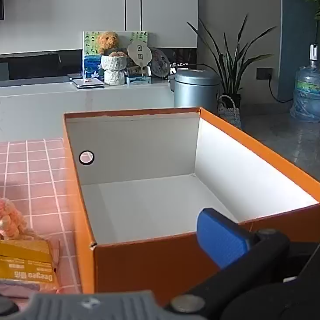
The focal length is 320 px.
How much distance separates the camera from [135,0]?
179.9 centimetres

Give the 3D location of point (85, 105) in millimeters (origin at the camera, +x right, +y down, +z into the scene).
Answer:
(-384, -282, 1671)

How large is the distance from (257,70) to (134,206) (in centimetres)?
217.2

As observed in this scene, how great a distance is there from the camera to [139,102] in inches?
70.22

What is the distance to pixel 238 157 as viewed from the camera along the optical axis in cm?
42.1

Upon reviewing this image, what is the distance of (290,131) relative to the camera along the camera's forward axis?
2142mm

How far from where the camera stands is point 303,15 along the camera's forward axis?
2306 mm

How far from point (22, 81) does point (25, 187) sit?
1461mm

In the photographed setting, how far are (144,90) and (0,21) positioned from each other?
0.904m

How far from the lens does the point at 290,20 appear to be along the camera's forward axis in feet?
7.473

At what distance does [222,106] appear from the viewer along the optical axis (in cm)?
190.4

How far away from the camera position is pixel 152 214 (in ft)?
1.449

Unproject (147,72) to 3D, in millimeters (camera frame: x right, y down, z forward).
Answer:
(-67, -507, 1868)

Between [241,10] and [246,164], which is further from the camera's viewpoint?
[241,10]

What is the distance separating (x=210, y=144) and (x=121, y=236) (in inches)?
7.63

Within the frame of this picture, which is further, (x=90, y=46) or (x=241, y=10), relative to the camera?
(x=241, y=10)

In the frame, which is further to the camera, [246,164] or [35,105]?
[35,105]
